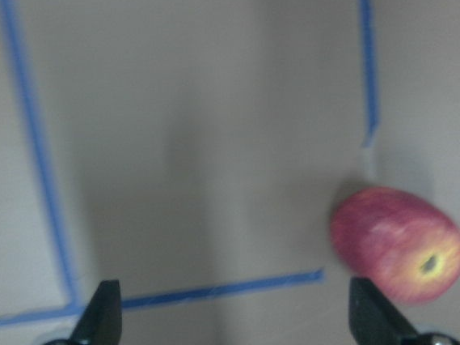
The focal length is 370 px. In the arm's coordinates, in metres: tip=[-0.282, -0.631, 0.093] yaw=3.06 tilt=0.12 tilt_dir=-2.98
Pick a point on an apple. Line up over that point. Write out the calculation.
Apple: pixel (394, 239)
Spot straight below the gripper: (204, 220)
Offset right in the image ~ 0.114 m
Offset up in the image ~ -0.005 m
Image right, in the arm's axes = (cos(yaw), sin(yaw)) = (cos(3.06), sin(3.06)) = (-0.997, 0.082)
Image up, in the arm's axes = (-sin(yaw), cos(yaw)) = (-0.082, -0.997)
Move = offset right * image right + offset up * image up = 0.114 * (-0.997, 0.082) + (-0.005) * (-0.082, -0.997) = (-0.113, 0.014) m
New position = tip + move = (-0.282, -0.631) + (-0.113, 0.014) = (-0.395, -0.617) m
Length of the move = sqrt((-0.113)**2 + 0.014**2) = 0.114 m
Lined up to begin with (within 0.02 m)? 0.114 >= 0.02, so no
